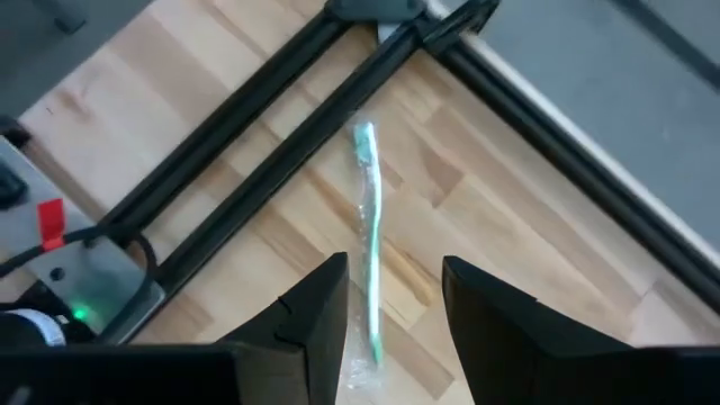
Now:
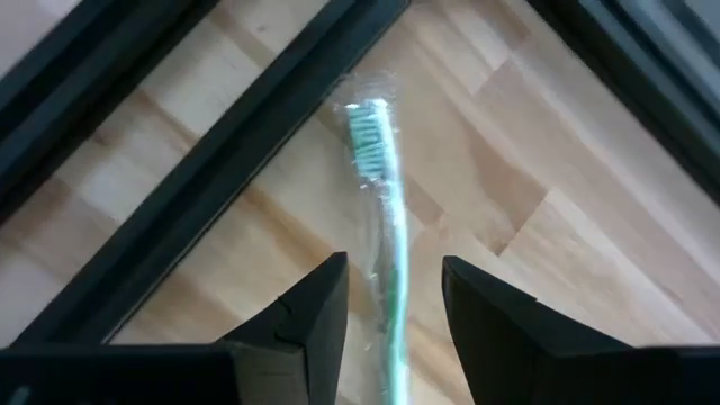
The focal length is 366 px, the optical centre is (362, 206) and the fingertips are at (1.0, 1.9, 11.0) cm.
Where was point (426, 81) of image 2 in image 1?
[396, 115]
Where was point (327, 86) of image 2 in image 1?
[344, 117]
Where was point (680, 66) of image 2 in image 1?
[538, 113]
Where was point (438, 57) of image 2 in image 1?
[403, 104]
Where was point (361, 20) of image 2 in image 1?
[361, 86]
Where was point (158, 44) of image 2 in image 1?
[269, 99]
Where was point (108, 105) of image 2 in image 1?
[245, 125]
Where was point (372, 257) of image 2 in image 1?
[362, 200]
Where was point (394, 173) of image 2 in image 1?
[375, 158]
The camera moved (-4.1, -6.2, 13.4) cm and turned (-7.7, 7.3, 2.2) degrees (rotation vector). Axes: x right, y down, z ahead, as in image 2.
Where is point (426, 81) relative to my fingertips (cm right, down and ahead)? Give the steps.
Match in image 1: (396, 115)
Lens distortion: small
Without the rotation = (396, 115) rotated by (7.7, -7.3, -2.2) degrees = (345, 61)
Disparity in x = 345 − 426 = -81 px
Pixels from centre = 345 − 362 = -17 px
Depth = (focal length × move right − pixels from centre × move ahead) ÷ disparity = (366 × (-4.1) − (-17) × 13.4) ÷ (-81) = (-1500.6 − (-227.8)) ÷ (-81) = -1272.8 ÷ (-81) = 15.7 cm
Right of the camera = (x − centre x) × depth ÷ focal length = (426 − 362) × 15.7 ÷ 366 = 2.7 cm
Down from the camera = (y − centre y) × depth ÷ focal length = (81 − 206) × 15.7 ÷ 366 = -5.4 cm
Offset = (right, down, depth) − fingertips = (2.7, -5.4, 15.7) − (1.0, 1.9, 11.0) = (1.7, -7.3, 4.7) cm
Between the fingers? no
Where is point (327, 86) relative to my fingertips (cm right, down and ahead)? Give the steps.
Match in image 1: (344, 117)
Lens distortion: small
Without the rotation = (344, 117) rotated by (7.7, -7.3, -2.2) degrees = (290, 63)
Disparity in x = 290 − 327 = -37 px
Pixels from centre = 290 − 362 = -72 px
Depth = (focal length × move right − pixels from centre × move ahead) ÷ disparity = (366 × (-4.1) − (-72) × 13.4) ÷ (-37) = (-1500.6 − (-964.8)) ÷ (-37) = -535.8 ÷ (-37) = 14.5 cm
Right of the camera = (x − centre x) × depth ÷ focal length = (327 − 362) × 14.5 ÷ 366 = -1.4 cm
Down from the camera = (y − centre y) × depth ÷ focal length = (86 − 206) × 14.5 ÷ 366 = -4.8 cm
Offset = (right, down, depth) − fingertips = (-1.4, -4.8, 14.5) − (1.0, 1.9, 11.0) = (-2.4, -6.7, 3.5) cm
Between the fingers? no
